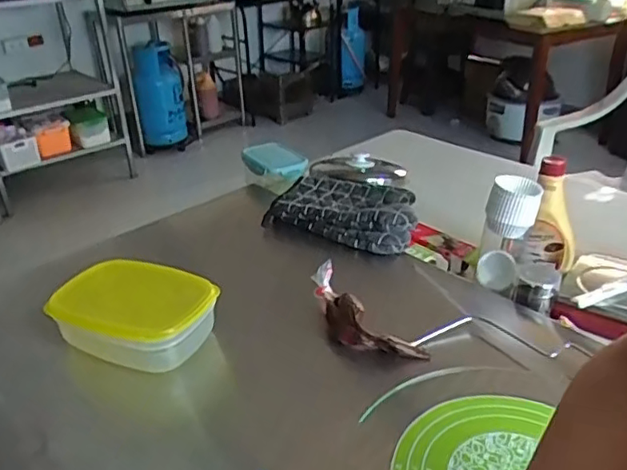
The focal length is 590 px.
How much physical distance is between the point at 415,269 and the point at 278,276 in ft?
0.81

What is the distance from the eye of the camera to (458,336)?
795 mm

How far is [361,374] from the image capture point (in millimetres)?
767

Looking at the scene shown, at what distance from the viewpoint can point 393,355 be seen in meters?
0.77

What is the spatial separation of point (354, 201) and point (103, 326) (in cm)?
50.4

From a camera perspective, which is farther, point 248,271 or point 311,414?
point 248,271

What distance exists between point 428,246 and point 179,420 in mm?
504

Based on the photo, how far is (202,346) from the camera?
81.0 centimetres

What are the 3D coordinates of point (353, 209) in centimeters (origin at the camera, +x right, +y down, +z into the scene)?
(7.0, -4.6, 105.4)

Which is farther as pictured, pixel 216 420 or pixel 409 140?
pixel 409 140

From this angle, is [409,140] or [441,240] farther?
[409,140]

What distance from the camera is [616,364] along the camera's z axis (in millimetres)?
319

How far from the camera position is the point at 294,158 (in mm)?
1239

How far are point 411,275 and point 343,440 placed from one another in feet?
1.15

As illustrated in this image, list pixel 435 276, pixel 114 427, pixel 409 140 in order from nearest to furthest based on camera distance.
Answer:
pixel 114 427, pixel 435 276, pixel 409 140

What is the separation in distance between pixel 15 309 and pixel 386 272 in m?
1.03

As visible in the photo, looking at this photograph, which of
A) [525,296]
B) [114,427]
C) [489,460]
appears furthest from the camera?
[525,296]

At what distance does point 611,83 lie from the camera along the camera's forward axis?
165.0cm

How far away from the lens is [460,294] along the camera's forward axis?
0.91 meters

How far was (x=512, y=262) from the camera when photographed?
91.3 centimetres

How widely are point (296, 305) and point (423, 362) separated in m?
0.35

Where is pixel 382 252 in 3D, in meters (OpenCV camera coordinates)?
(0.115, 0.030, 0.988)

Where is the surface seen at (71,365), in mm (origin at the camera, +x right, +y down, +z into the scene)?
(-312, 169, 768)
